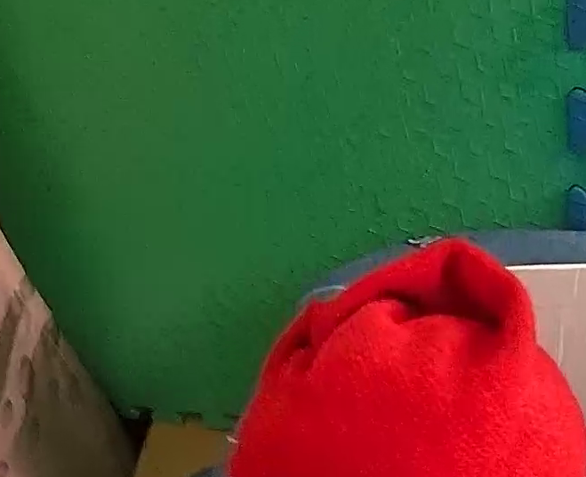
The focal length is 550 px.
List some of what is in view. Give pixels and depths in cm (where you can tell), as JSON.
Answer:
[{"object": "green foam mat", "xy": [236, 54], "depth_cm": 37.1}, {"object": "red knitted garment", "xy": [414, 455]}]

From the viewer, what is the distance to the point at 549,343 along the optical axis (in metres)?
0.17

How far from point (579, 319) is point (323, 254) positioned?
0.30m

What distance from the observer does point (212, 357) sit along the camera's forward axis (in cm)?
56.7

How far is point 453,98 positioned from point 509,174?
0.228ft

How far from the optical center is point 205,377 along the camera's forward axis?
1.940 feet

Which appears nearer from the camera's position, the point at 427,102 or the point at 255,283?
the point at 427,102

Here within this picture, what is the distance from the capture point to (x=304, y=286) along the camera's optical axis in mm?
473

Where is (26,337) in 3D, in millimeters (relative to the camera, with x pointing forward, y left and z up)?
(507, 278, -82)

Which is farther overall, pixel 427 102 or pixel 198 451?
pixel 198 451

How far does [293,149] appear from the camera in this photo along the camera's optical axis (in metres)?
0.40

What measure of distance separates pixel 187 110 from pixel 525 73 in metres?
0.24

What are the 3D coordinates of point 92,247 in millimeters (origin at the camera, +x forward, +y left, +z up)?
(525, 202, -1)

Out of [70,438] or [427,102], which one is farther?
[70,438]

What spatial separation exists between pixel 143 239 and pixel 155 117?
0.12 m

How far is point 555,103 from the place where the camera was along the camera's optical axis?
319mm

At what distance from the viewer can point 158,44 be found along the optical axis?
1.253ft

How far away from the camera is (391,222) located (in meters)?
0.41
